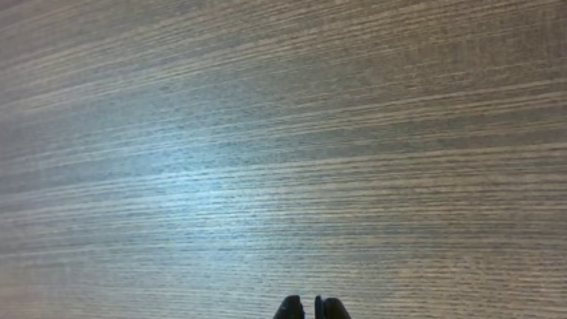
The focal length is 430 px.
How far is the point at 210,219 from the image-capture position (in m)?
0.242

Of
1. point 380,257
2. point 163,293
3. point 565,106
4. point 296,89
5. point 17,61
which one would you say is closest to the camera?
point 565,106

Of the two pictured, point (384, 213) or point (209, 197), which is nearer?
point (384, 213)

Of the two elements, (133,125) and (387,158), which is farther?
(133,125)

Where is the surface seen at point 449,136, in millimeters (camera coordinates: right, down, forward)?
(75, -11, 190)

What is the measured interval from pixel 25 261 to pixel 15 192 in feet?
0.157

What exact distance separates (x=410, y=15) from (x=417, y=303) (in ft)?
0.442

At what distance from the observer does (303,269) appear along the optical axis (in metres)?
0.217

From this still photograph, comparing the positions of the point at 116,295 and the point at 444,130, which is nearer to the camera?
the point at 444,130

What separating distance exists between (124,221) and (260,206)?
0.093 meters

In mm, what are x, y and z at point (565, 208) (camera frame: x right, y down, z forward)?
(117, 20, 169)

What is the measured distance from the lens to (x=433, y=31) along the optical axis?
19.5 cm

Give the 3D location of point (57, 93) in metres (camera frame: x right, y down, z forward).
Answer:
(-0.149, -0.044, 0.298)

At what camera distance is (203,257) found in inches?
9.56

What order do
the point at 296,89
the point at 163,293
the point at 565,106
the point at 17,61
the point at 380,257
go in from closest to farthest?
1. the point at 565,106
2. the point at 380,257
3. the point at 296,89
4. the point at 163,293
5. the point at 17,61

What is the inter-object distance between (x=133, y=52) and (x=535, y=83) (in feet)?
0.734

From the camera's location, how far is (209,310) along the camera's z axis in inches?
9.44

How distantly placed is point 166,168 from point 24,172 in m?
0.120

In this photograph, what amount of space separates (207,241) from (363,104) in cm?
11.3

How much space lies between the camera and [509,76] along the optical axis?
0.591ft

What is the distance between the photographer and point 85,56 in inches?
11.36

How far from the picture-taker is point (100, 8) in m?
0.285

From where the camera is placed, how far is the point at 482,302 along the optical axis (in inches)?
7.11
